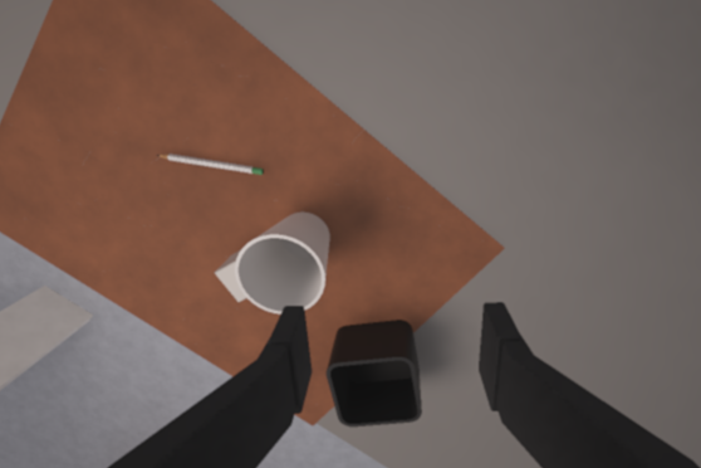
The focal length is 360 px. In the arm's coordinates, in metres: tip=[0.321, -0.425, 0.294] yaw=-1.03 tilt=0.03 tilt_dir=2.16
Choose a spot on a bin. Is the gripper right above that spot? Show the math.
Bin: pixel (374, 381)
Going straight down, the gripper lands at: (399, 155)
Offset right in the picture: about -0.038 m
Offset up in the picture: about -0.310 m
Picture right, in the arm's axes = (cos(yaw), sin(yaw)) = (cos(-1.03), sin(-1.03)) = (0.515, -0.857)
Picture up, in the arm's axes = (-sin(yaw), cos(yaw)) = (0.857, 0.515)
Move = offset right * picture right + offset up * picture up = -0.038 * (0.515, -0.857) + (-0.310) * (0.857, 0.515) = (-0.285, -0.127) m
Goal = tip + move = (0.321, -0.425) + (-0.285, -0.127) = (0.036, -0.552) m
Distance to move = sqrt((-0.285)^2 + (-0.127)^2) = 0.312 m
Lined up (within 0.02 m)? 0.312 >= 0.02, so no
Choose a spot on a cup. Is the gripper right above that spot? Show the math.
Cup: pixel (285, 263)
Going straight down, the gripper lands at: (399, 155)
Offset right in the picture: about -0.131 m
Offset up in the picture: about -0.116 m
Picture right, in the arm's axes = (cos(yaw), sin(yaw)) = (cos(-1.03), sin(-1.03)) = (0.515, -0.857)
Picture up, in the arm's axes = (-sin(yaw), cos(yaw)) = (0.857, 0.515)
Move = offset right * picture right + offset up * picture up = -0.131 * (0.515, -0.857) + (-0.116) * (0.857, 0.515) = (-0.167, 0.053) m
Goal = tip + move = (0.321, -0.425) + (-0.167, 0.053) = (0.154, -0.372) m
Distance to move = sqrt((-0.167)^2 + 0.053^2) = 0.175 m
Lined up (within 0.02 m)? 0.175 >= 0.02, so no
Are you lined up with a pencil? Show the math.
Pencil: pixel (212, 164)
Going straight down, the gripper lands at: (399, 155)
Offset right in the picture: about -0.203 m
Offset up in the picture: about -0.004 m
Picture right, in the arm's axes = (cos(yaw), sin(yaw)) = (cos(-1.03), sin(-1.03)) = (0.515, -0.857)
Picture up, in the arm's axes = (-sin(yaw), cos(yaw)) = (0.857, 0.515)
Move = offset right * picture right + offset up * picture up = -0.203 * (0.515, -0.857) + (-0.004) * (0.857, 0.515) = (-0.108, 0.172) m
Goal = tip + move = (0.321, -0.425) + (-0.108, 0.172) = (0.213, -0.253) m
Distance to move = sqrt((-0.108)^2 + 0.172^2) = 0.203 m
Lined up (within 0.02 m)? 0.203 >= 0.02, so no
